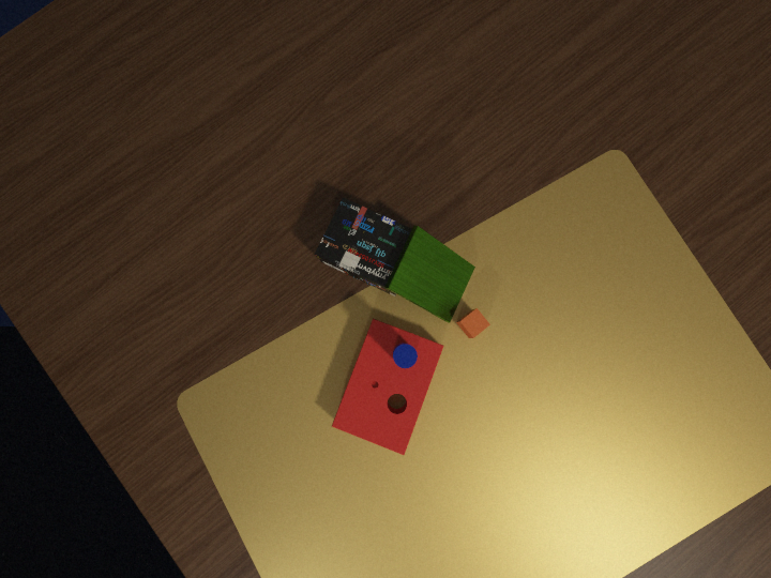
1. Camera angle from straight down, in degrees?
Around 7°
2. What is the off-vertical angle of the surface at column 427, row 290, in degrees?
Around 53°
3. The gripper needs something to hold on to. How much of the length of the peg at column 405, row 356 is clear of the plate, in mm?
Around 38 mm
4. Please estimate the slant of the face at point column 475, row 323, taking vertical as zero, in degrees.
Around 90°
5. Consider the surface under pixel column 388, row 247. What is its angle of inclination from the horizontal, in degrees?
Around 0°
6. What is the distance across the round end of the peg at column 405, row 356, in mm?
Around 17 mm
